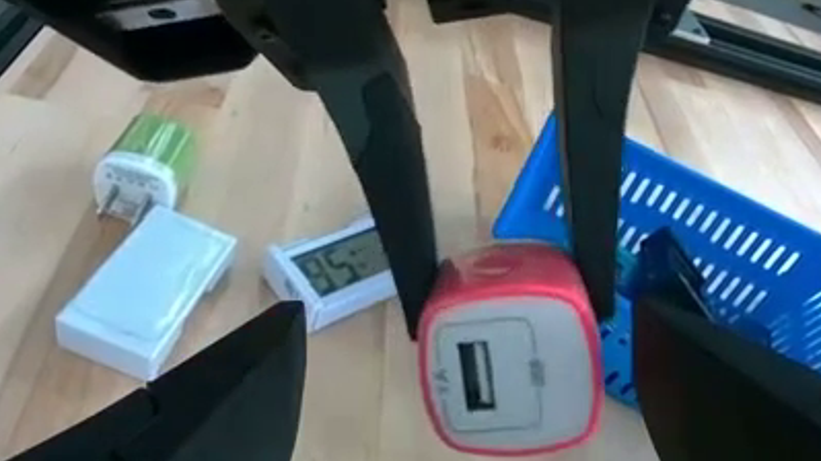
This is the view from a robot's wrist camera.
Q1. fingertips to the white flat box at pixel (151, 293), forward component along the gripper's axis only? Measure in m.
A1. 0.109 metres

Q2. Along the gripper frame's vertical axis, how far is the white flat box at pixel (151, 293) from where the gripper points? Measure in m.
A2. 0.048 metres down

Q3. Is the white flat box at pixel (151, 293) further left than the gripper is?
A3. yes

